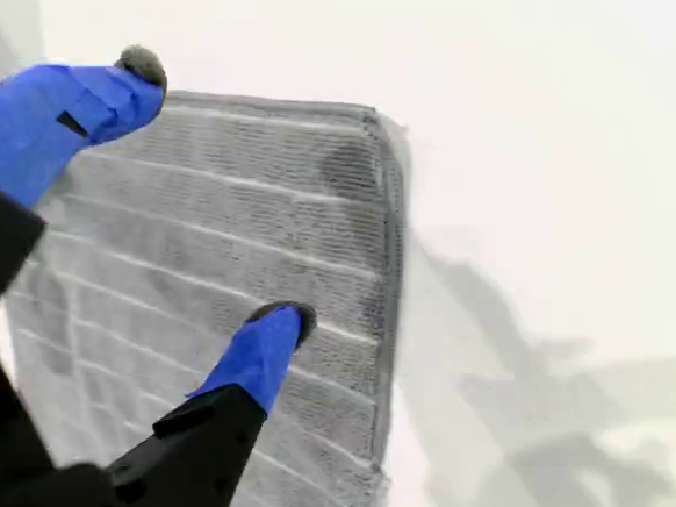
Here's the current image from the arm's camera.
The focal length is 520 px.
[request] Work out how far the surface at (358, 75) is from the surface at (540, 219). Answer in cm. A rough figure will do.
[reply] Best guess: 7 centimetres.
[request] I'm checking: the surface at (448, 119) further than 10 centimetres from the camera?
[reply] yes
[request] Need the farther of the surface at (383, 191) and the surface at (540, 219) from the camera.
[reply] The farther one is the surface at (383, 191).
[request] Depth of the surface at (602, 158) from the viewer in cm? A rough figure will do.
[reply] Roughly 13 centimetres.
